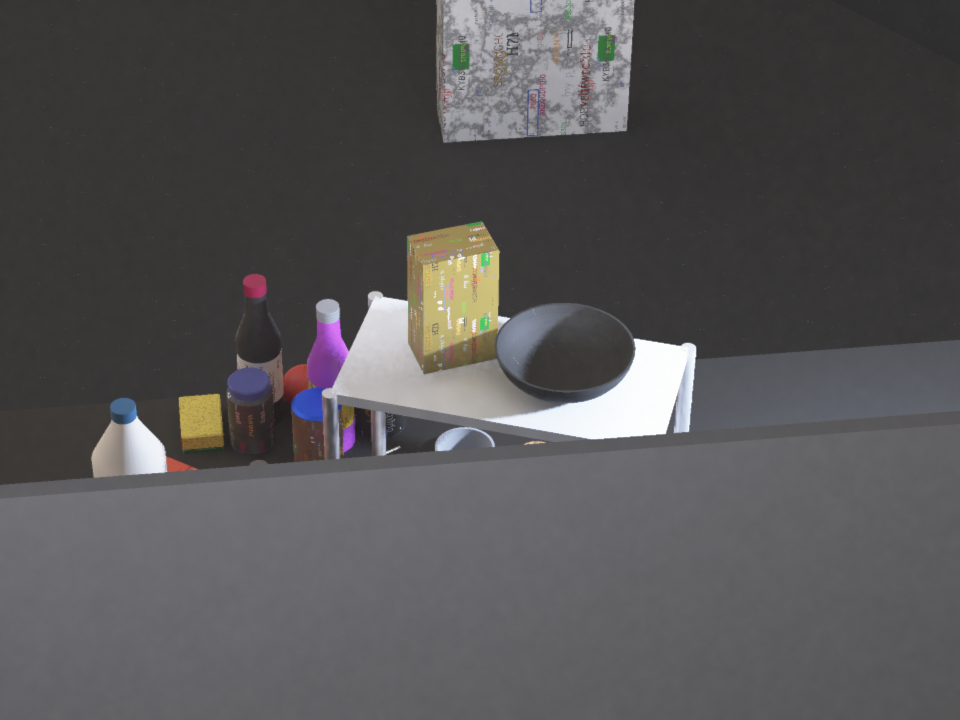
### Please verify whether the lens is less than 220 cm from the box at (452,297).
no

### Would you say the bottle at (261,340) sits under 220 cm away from the camera?
no

### How far into the scene is the spot at (802,509), counting from the camera?
245 cm

### distance from camera to the spot at (343,326)?
455 cm

### Guess how far the bowl at (564,352) is from the lens.
289 cm

### From the camera's point of view, which is nearer: the spot at (610,405) or the spot at (517,507)?
the spot at (517,507)

